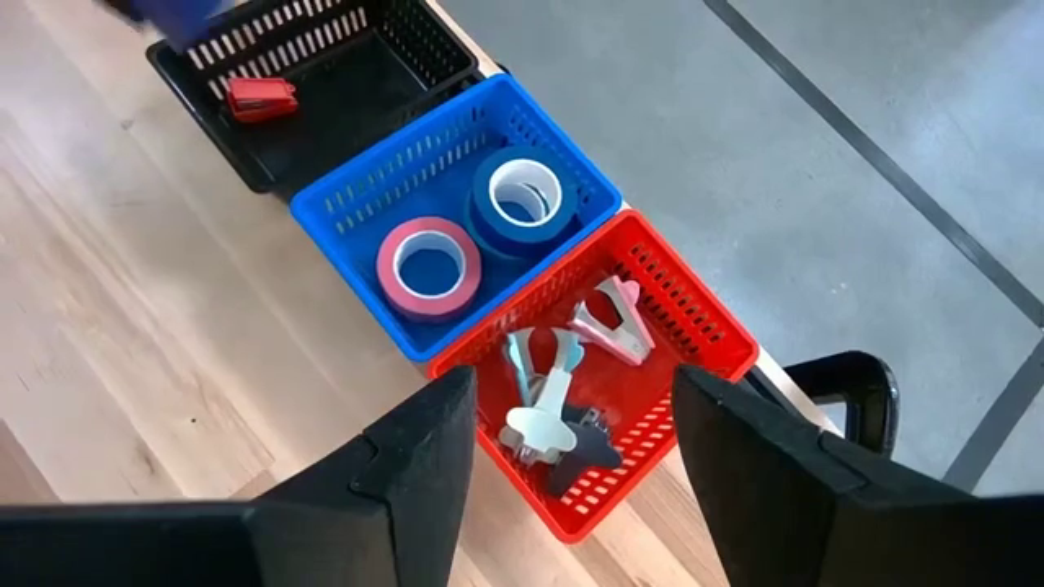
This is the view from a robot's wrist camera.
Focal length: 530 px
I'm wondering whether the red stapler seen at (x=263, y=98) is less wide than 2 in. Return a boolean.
True
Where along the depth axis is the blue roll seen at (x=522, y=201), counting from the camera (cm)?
Maybe 33.6 cm.
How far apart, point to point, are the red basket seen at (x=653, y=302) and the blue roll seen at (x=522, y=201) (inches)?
Looks like 4.1 in.
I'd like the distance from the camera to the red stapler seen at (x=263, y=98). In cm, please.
Depth: 32.7 cm.
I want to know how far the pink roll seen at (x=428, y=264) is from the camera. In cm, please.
Close to 33.0 cm.
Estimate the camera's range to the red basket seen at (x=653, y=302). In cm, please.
Close to 33.4 cm.
